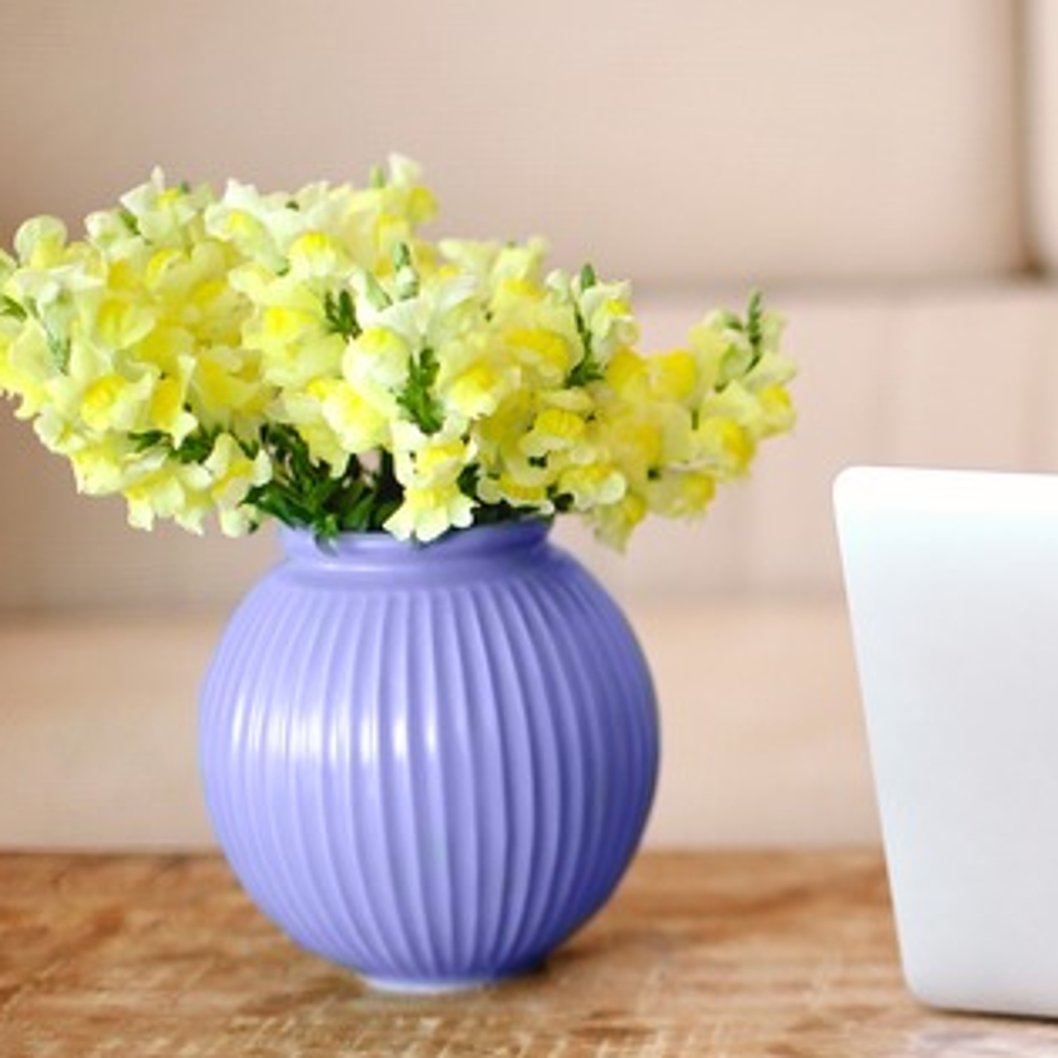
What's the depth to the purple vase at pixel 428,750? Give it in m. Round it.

Maybe 1.85 metres.

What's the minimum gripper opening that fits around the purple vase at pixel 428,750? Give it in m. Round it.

0.19 metres

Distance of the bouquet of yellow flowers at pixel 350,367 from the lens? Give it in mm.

Around 1781 millimetres.

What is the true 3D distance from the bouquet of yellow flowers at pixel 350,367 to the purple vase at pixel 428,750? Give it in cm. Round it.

Estimated: 17 centimetres.

